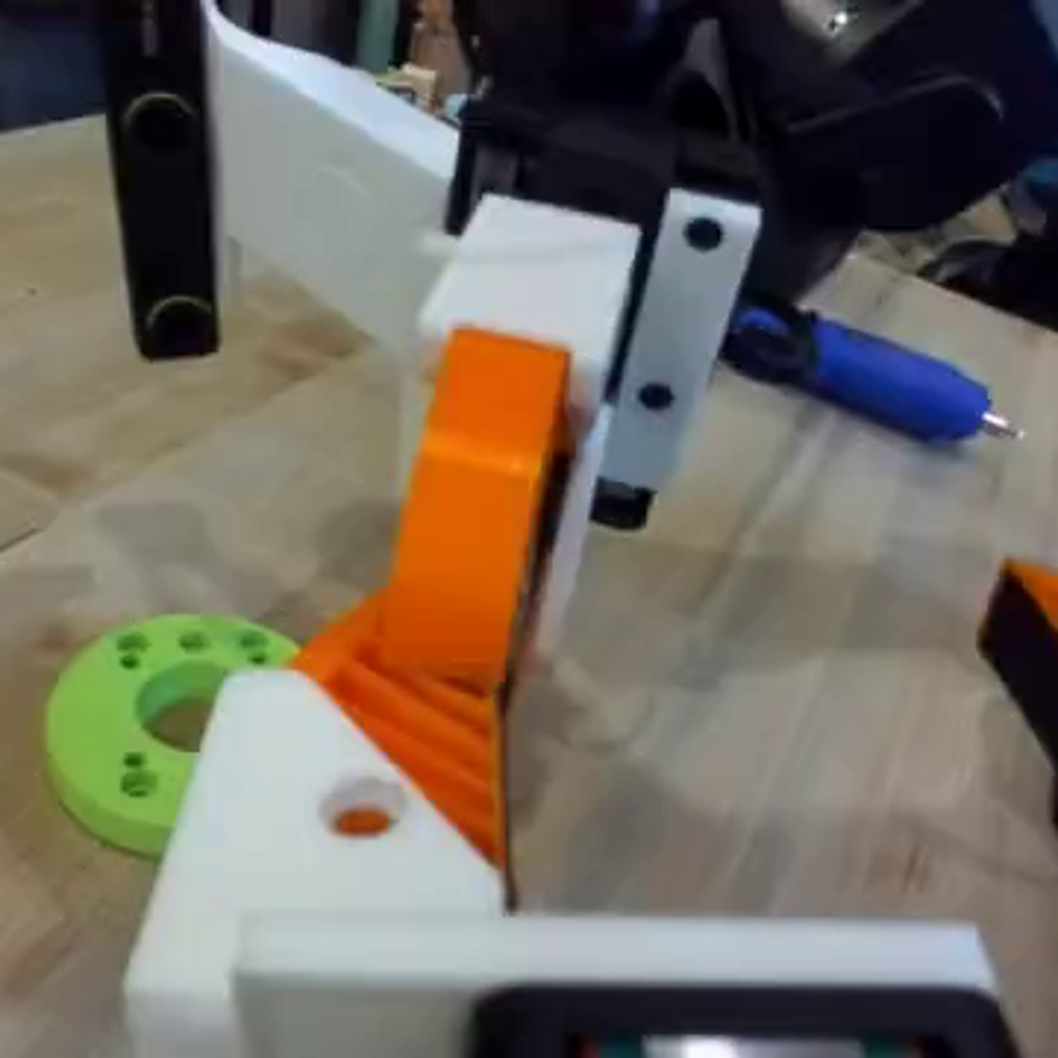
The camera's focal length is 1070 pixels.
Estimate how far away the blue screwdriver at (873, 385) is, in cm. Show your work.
Actual size ≈ 4.4 cm
Opposite edges: (863, 412), (889, 343)
Apparent size = sqrt((889 - 863)^2 + (412 - 343)^2) = 74 px
Depth = focal length * actual size / apparent size = 1070 * 4.4 / 74 = 63.6 cm
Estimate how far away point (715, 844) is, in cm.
36.7
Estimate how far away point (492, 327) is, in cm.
17.0
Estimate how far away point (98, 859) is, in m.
0.307
